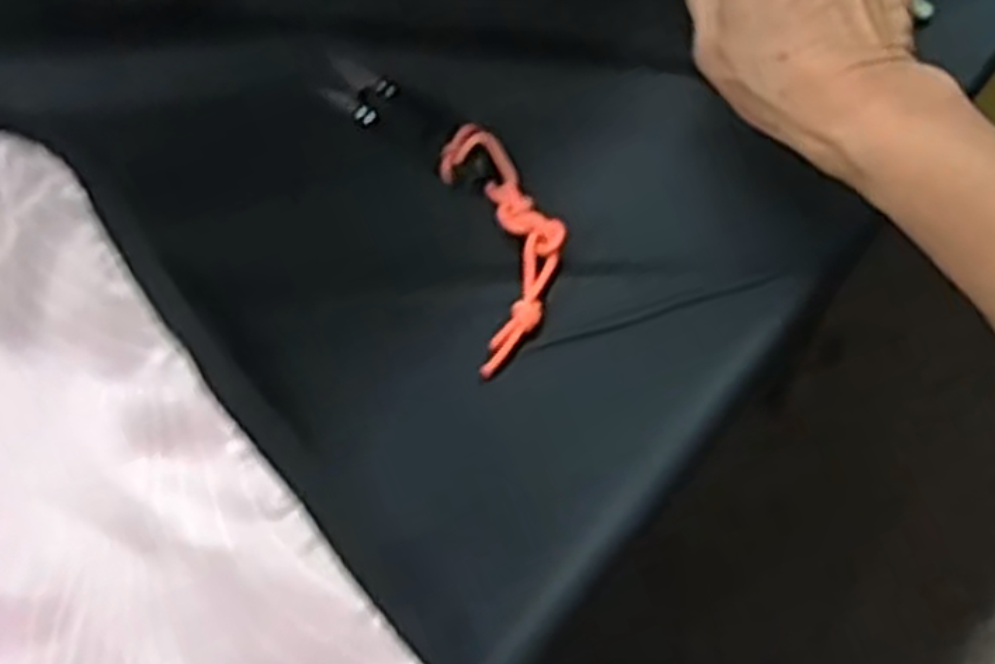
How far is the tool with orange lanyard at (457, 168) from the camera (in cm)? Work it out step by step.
Opposite edges: (331, 56), (506, 367)
Actual span ~ 14.8 cm
Span in pixels = sqrt((506 - 331)**2 + (367 - 56)**2) = 357 px
Focal length ~ 1090 px
Depth = focal length * actual span / span in pixels = 1090 * 14.8 / 357 = 45.2 cm
